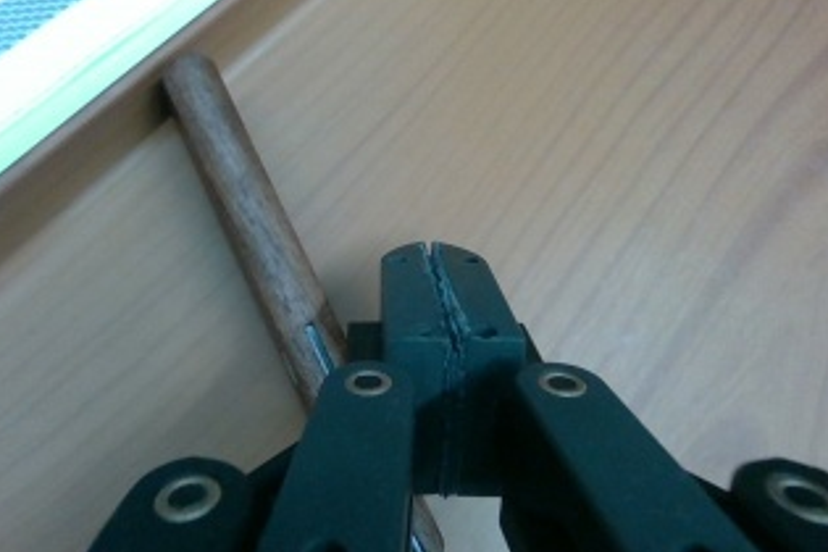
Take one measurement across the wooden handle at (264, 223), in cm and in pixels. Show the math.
True size ≈ 1.2 cm
Edge pixels: (229, 241), (286, 213)
Size in pixels = √((286 - 229)² + (241 - 213)²) = 64 px
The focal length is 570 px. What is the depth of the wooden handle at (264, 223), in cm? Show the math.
Distance from the camera = focal length × true size / size in pixels = 570 × 1.2 / 64 = 10.7 cm
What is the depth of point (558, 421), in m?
0.063
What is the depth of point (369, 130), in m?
0.126
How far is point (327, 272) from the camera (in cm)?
11.4
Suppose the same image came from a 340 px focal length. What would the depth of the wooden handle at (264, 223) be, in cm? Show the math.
Distance from the camera = focal length × true size / size in pixels = 340 × 1.2 / 64 = 6.4 cm
